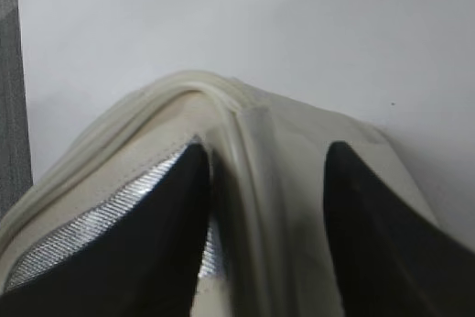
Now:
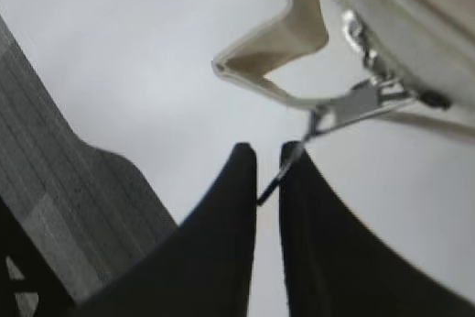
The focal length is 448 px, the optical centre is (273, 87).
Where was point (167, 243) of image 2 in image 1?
on the gripper
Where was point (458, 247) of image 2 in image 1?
out of view
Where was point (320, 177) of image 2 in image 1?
on the gripper
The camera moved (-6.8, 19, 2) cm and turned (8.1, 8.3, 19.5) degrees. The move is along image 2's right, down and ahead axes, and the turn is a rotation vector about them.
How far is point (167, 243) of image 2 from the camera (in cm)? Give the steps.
Same point in image 1: it moves with the camera, so can't triangulate
Depth: about 7.5 cm
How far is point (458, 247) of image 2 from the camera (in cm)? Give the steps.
Same point in image 1: out of view, so can't triangulate
Depth: about 18.5 cm
